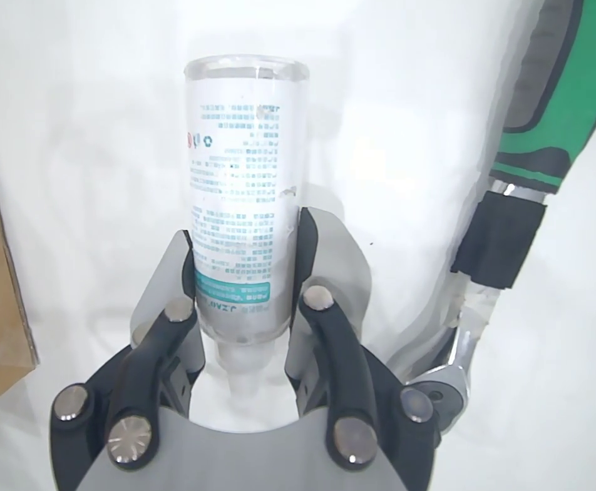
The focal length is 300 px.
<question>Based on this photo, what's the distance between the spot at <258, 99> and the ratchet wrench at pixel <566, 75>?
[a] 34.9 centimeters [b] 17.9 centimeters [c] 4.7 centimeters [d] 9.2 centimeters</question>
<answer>[d]</answer>
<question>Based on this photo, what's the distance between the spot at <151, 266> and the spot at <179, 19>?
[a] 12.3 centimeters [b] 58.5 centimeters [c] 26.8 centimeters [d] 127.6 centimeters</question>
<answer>[a]</answer>
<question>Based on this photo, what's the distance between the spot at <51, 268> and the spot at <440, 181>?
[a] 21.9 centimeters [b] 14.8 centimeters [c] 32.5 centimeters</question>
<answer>[a]</answer>
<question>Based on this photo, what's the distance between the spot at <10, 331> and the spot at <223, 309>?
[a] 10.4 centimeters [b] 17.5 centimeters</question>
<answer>[b]</answer>
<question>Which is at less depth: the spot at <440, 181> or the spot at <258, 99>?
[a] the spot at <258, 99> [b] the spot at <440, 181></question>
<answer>[a]</answer>
